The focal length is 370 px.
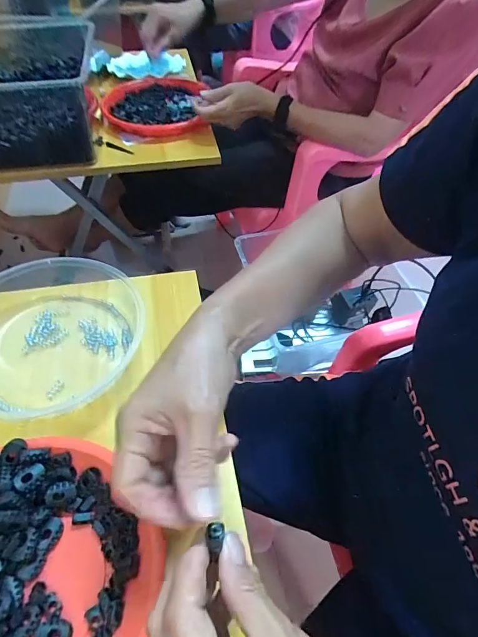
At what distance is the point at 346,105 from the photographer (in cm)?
72.7

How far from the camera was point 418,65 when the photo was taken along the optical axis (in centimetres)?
58.9

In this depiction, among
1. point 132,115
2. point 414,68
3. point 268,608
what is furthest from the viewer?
point 132,115

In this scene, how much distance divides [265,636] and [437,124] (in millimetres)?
315

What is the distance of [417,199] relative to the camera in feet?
0.864

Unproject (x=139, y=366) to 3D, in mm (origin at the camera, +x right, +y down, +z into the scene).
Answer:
(-102, 49, 382)

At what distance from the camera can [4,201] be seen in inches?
46.59

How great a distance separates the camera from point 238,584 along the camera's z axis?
0.197 meters

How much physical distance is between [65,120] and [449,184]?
0.621 metres

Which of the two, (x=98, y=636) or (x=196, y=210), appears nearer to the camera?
(x=98, y=636)

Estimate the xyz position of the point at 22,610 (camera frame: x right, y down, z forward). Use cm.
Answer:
(-14.6, 19.7, 25.2)

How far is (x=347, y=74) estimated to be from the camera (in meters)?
0.677

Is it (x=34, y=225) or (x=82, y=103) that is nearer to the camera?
(x=82, y=103)

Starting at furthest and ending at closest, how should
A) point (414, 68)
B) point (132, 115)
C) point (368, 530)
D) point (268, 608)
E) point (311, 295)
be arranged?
point (132, 115) → point (414, 68) → point (368, 530) → point (311, 295) → point (268, 608)

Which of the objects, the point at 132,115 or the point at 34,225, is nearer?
the point at 132,115

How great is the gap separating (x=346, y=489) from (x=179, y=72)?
972mm

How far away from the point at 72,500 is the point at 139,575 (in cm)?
7.9

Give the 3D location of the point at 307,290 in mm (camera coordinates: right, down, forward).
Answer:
(64, -26, 349)

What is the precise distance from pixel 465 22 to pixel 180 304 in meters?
0.597

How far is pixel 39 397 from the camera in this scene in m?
0.357

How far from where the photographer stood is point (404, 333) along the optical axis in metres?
0.466

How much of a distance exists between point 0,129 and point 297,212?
59.5 cm

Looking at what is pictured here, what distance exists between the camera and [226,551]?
0.685ft
